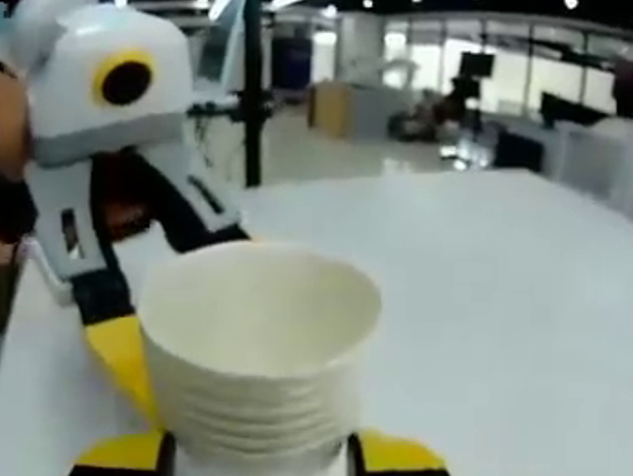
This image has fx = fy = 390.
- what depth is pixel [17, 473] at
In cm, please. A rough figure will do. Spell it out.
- fourteen centimetres
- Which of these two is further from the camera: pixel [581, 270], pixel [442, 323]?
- pixel [581, 270]
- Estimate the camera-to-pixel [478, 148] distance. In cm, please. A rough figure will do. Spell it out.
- four hundred ninety-three centimetres
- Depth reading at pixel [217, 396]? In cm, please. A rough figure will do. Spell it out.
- eight centimetres
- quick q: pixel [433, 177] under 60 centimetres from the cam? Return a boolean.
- false
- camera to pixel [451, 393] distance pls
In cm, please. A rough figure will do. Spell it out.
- twenty-six centimetres
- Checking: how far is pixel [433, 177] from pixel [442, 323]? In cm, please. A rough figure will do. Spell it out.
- fifty-four centimetres
